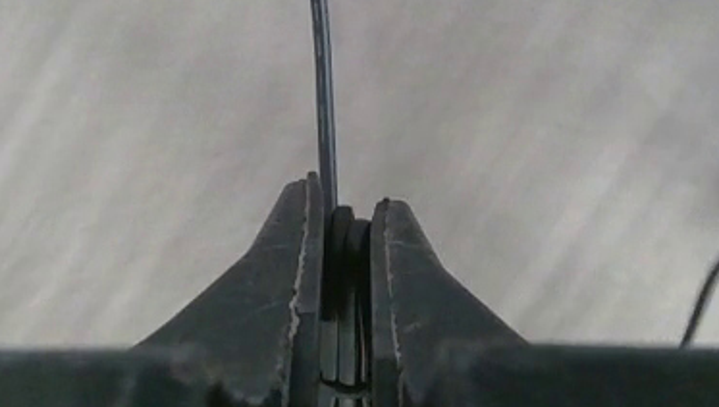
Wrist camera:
Q: what is distance between the point at <153, 321> and the point at <519, 301>
Measure in millimetres.
A: about 98 mm
Q: what is distance of the point at <203, 114> to the camera
Measure in millimetres.
A: about 220 mm
Q: So how far is the point at <70, 74> from the point at <654, 101>, in millimetres?
A: about 153 mm
Q: Could you estimate how far the point at <70, 74> is from the camera, in millimetres?
A: about 225 mm
Q: Compute the norm of the vector from the point at <60, 257> to the point at <498, 251>. Measure in millimetres.
A: about 119 mm
Q: The point at <60, 257> further away than the point at <654, 101>? Reply YES or NO.
A: YES
Q: Say the depth of the point at <498, 251>. Measure in millimetres.
A: about 213 mm
